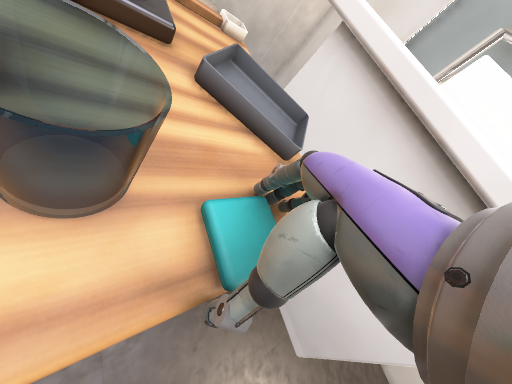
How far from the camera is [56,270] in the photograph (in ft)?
0.328

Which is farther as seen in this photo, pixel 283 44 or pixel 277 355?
pixel 283 44

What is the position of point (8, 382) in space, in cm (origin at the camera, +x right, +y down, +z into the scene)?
(-9.6, 7.4, 7.9)

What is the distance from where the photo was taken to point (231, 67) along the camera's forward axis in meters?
0.316

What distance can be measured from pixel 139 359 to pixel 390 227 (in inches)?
36.97

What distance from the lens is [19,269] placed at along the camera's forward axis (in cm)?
9.3

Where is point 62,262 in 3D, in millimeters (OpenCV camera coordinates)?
(-98, 36, 103)

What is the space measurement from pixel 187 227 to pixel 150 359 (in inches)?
32.94

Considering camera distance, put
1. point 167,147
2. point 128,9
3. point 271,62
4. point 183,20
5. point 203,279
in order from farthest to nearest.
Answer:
point 271,62, point 183,20, point 128,9, point 167,147, point 203,279

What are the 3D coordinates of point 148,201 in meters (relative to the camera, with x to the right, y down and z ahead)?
(-0.076, 0.007, 0.143)

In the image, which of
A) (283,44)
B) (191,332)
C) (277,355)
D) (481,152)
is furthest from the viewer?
(283,44)

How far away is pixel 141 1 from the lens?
0.694 feet

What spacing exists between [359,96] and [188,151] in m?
0.461

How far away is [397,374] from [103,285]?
1926 millimetres

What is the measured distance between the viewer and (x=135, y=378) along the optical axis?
2.153ft

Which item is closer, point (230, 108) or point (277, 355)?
point (230, 108)

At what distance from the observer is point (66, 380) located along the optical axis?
573 mm

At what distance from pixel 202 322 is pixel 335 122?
35.55 inches

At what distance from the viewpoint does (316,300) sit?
0.582 meters

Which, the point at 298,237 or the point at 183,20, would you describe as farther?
the point at 183,20

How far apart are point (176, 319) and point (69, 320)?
861 millimetres

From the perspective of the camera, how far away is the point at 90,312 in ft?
0.329

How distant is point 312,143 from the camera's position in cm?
57.0
